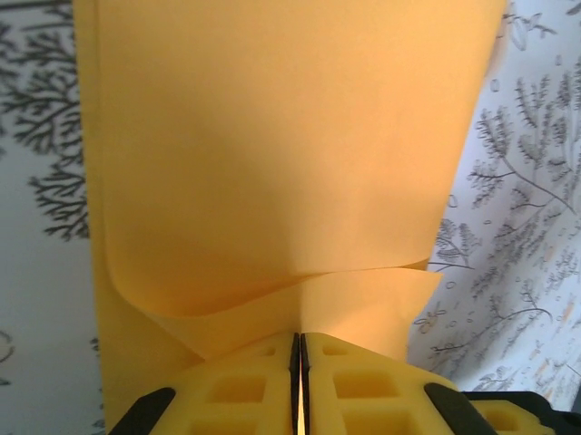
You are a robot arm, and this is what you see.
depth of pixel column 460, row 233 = 0.125 metres
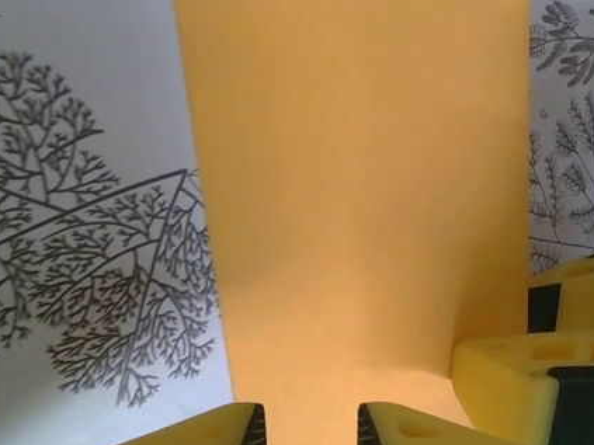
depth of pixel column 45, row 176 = 0.095 metres
